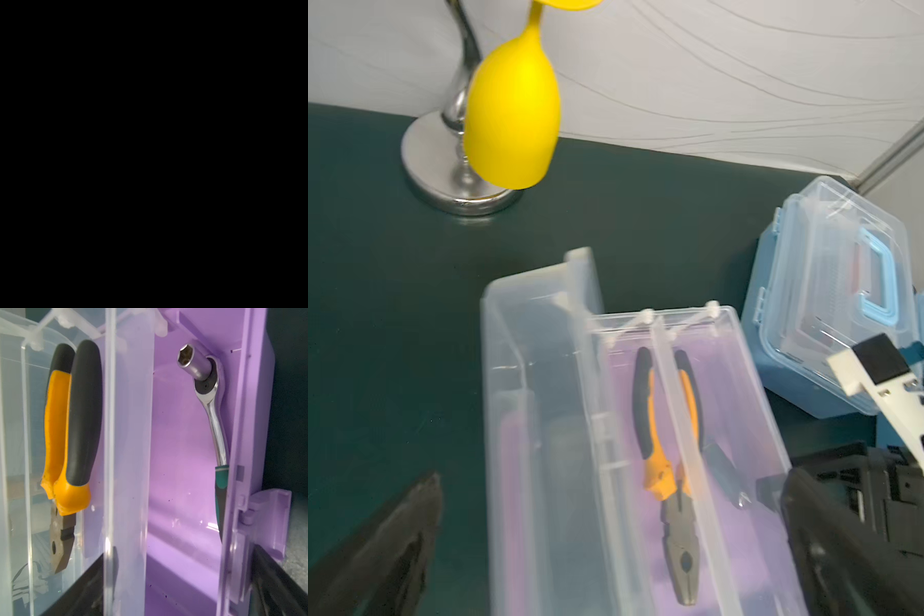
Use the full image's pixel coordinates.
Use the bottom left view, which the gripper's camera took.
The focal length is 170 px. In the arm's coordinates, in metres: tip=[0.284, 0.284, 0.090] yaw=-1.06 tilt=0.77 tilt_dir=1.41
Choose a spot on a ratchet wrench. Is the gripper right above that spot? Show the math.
Ratchet wrench: pixel (212, 415)
Where the gripper would land: (218, 528)
Error right in the image ≈ -0.005 m
Error up in the image ≈ 0.084 m
Image right, in the arm's axes = (cos(yaw), sin(yaw)) = (cos(-1.06), sin(-1.06)) = (0.489, -0.872)
Image up, in the arm's axes = (-sin(yaw), cos(yaw)) = (0.872, 0.489)
Move = error right × image right + error up × image up = -0.005 × (0.489, -0.872) + 0.084 × (0.872, 0.489) = (0.071, 0.045) m
Target = tip + move = (0.284, 0.284) + (0.071, 0.045) = (0.355, 0.329) m
Distance to move = √(0.071² + 0.045²) = 0.084 m
Lined up (within 0.02 m)? 0.084 ≥ 0.02, so no
